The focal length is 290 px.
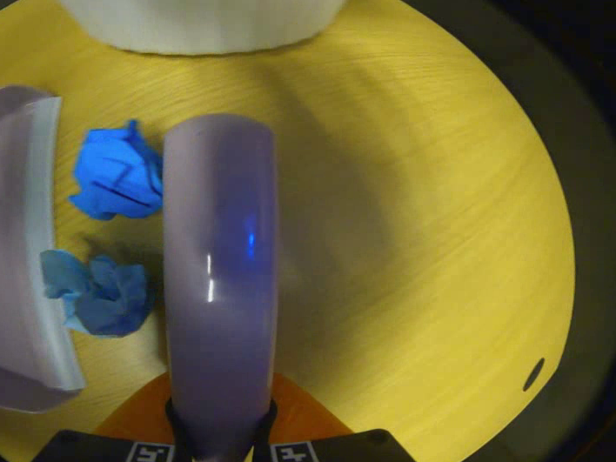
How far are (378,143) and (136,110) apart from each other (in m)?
0.14

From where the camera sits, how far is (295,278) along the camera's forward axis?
0.470 ft

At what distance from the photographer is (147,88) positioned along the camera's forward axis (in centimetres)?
12.5

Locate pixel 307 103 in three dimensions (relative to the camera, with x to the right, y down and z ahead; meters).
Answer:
(0.006, -0.085, 0.151)

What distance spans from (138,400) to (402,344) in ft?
0.51

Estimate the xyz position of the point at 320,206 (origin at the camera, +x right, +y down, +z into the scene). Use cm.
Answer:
(0.7, -1.5, 14.9)

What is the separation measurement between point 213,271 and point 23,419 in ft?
0.81

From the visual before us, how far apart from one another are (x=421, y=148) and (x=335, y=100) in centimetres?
6.5

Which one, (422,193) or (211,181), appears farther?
(422,193)

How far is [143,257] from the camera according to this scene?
0.12m

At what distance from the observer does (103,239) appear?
0.12 meters

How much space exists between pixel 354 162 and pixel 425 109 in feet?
0.29

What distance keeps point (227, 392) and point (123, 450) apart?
4.1 centimetres

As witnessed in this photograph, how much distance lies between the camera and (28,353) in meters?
0.09

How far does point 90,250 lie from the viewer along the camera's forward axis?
0.11 meters

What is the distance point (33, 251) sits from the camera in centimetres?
10.2

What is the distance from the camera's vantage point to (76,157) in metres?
0.11

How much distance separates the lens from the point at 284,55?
0.15m

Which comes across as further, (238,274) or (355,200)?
(355,200)

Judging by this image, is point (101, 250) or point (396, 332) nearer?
point (101, 250)

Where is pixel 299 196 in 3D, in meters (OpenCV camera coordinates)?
(-0.004, -0.021, 0.146)
